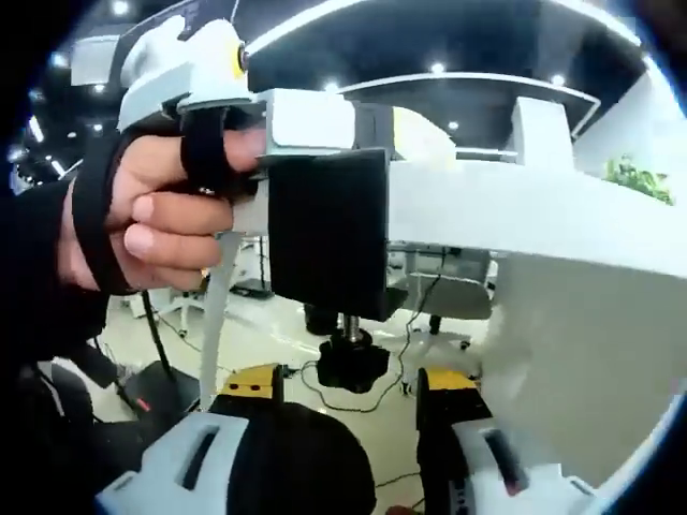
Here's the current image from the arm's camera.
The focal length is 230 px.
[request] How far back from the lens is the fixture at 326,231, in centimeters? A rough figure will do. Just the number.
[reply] 7
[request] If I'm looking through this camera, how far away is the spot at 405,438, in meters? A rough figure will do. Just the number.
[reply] 0.62
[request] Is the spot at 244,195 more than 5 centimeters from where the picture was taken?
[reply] Yes.
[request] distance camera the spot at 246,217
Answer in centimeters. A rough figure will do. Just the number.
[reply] 10
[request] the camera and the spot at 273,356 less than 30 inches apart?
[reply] No.
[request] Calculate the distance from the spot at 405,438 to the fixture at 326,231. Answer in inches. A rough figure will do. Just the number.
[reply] 35
